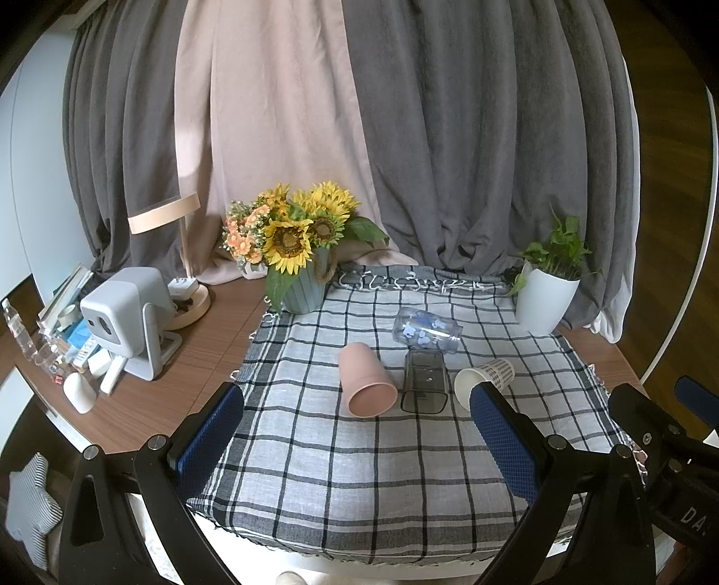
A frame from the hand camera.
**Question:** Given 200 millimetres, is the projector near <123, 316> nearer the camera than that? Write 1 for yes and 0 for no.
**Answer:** 0

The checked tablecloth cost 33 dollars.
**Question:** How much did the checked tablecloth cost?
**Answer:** The checked tablecloth cost 33 dollars.

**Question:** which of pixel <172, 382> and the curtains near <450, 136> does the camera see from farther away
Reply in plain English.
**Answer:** Farther: the curtains near <450, 136>

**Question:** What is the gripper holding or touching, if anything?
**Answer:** The gripper isn't holding anything.

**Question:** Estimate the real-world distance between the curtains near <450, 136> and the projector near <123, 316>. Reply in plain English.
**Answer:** ~582 millimetres

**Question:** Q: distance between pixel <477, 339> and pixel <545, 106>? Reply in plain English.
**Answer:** Around 482 millimetres.

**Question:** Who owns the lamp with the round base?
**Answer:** Can't tell from the photo.

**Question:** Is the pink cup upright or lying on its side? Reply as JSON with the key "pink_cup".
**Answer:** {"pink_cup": "lying on its side"}

